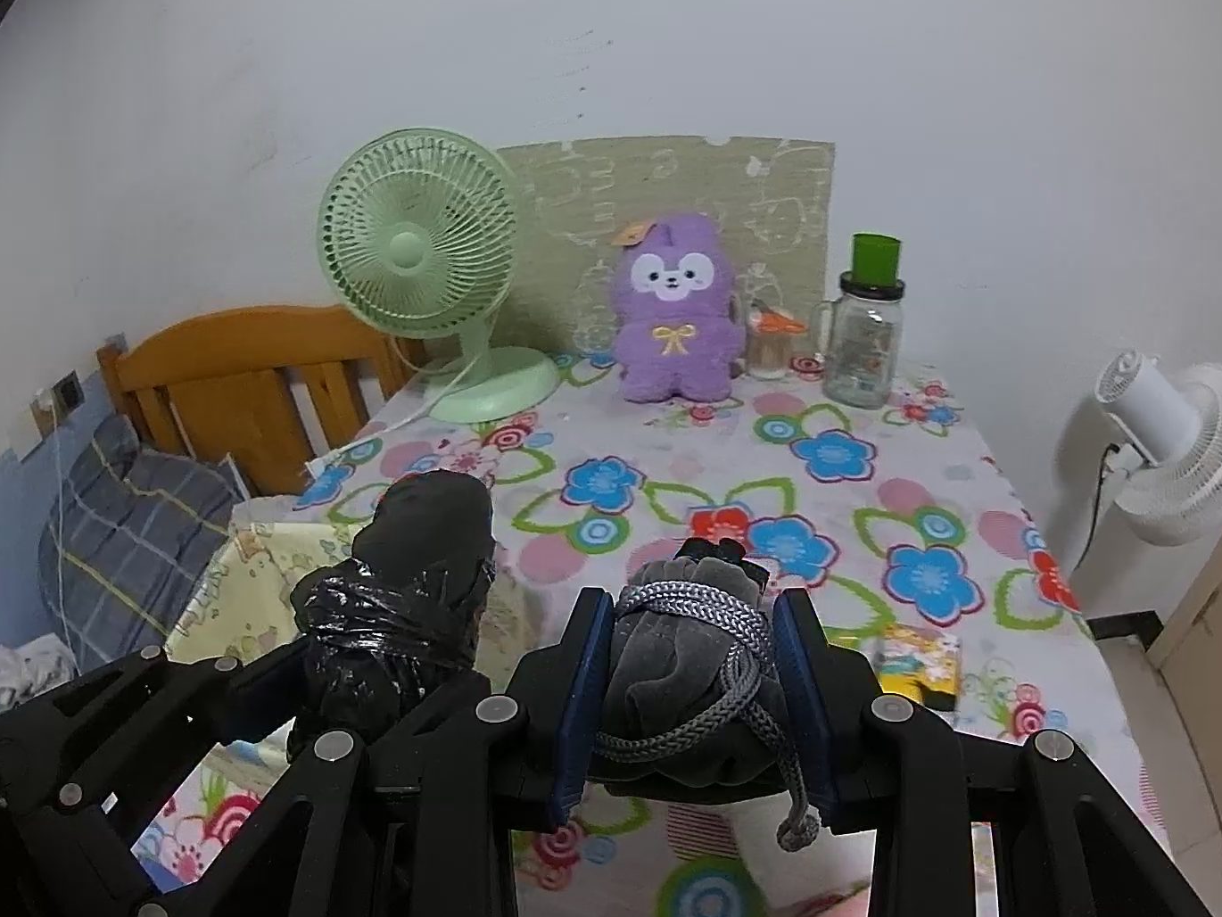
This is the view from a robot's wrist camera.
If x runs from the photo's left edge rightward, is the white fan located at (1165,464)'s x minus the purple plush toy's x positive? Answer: Yes
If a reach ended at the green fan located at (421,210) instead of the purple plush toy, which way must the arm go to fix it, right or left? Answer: Right
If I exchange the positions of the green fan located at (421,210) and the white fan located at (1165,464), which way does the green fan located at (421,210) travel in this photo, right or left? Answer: Right
